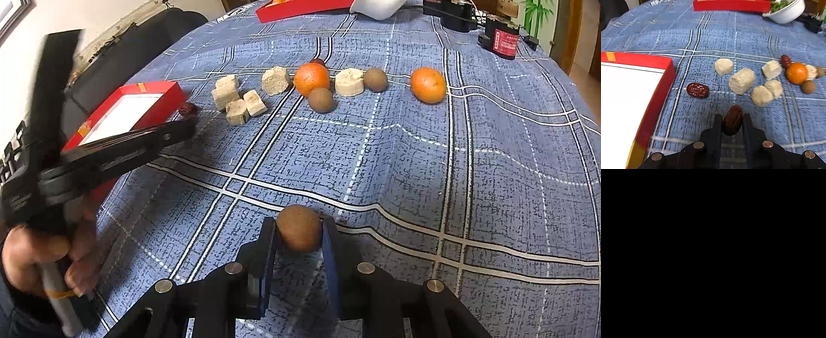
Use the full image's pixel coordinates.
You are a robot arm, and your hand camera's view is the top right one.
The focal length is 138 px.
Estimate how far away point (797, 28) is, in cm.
36.9
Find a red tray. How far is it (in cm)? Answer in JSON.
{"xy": [733, 5], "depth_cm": 36.1}
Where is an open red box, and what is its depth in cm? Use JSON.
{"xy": [648, 62], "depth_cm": 17.7}
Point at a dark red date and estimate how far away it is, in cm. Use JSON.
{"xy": [733, 119], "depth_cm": 11.9}
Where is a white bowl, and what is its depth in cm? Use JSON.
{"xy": [790, 8], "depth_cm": 28.9}
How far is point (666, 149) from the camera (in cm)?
12.1
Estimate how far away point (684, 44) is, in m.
0.250
